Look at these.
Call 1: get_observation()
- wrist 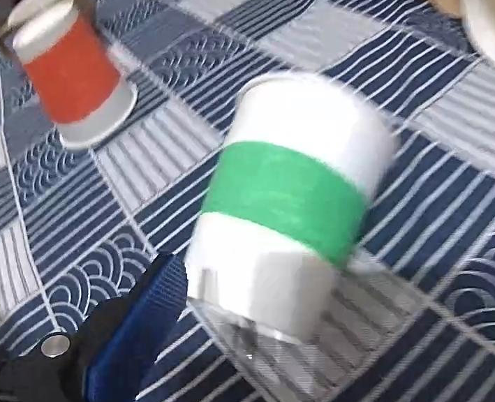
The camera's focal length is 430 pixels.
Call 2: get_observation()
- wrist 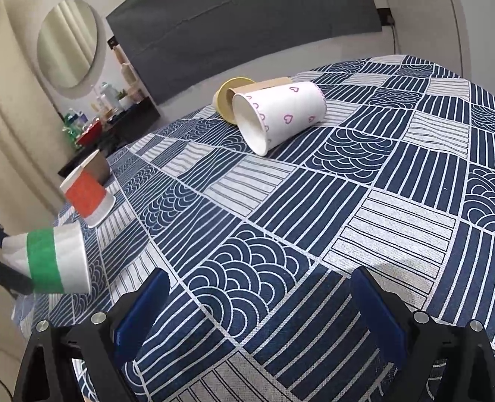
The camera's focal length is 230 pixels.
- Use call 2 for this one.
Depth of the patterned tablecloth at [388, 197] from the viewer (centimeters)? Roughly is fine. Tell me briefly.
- Depth: 15 cm.
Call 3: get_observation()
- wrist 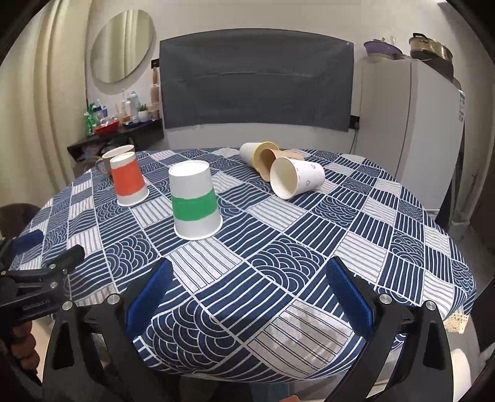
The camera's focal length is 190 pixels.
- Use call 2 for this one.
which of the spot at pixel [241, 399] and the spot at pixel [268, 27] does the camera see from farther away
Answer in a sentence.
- The spot at pixel [268, 27], it's more distant.
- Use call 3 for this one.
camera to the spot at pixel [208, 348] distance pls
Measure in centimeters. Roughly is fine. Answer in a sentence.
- I'd estimate 13 cm.
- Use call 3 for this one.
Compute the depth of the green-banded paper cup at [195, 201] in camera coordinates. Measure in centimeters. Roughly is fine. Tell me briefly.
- Close to 23 cm.
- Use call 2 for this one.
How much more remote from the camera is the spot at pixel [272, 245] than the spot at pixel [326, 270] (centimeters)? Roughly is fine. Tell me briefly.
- Around 3 cm, I think.
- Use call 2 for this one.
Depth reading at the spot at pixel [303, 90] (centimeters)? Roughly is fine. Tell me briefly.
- Depth: 22 cm.
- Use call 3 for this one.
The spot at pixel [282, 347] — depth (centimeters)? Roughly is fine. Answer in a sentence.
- The depth is 13 cm.
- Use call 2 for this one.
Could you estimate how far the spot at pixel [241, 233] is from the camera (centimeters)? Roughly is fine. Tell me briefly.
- 18 cm, roughly.
